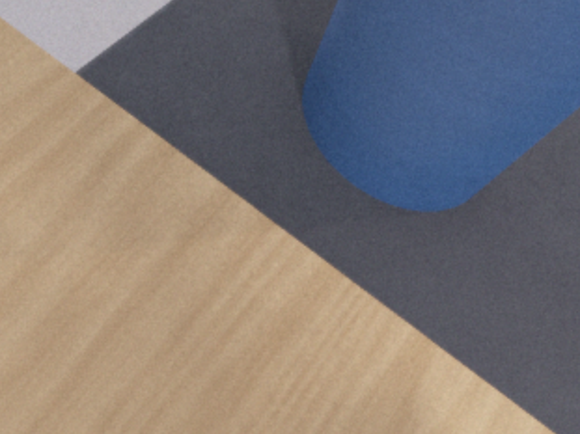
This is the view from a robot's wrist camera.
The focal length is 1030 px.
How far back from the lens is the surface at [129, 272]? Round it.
8 in.

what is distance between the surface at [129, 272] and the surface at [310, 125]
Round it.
3 in.

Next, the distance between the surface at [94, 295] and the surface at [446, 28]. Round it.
3 in.

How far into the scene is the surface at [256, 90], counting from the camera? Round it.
10 in.

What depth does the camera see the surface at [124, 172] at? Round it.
9 in.

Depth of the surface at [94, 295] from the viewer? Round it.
8 in.

